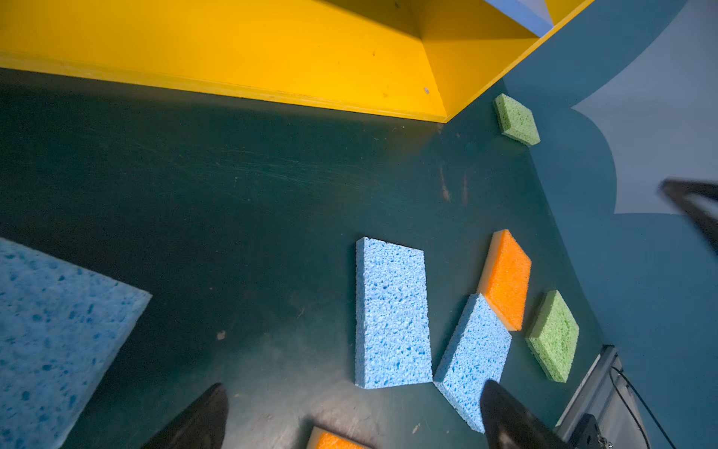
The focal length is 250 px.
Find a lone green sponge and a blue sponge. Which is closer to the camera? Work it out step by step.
Lone green sponge: pixel (516, 118), depth ≈ 47.6 cm
Blue sponge: pixel (58, 341), depth ≈ 12.2 cm
Comparison: 12.2 < 47.6
Closer: blue sponge
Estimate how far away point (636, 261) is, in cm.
46.4
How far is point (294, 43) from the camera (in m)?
0.243
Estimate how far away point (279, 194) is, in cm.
21.3
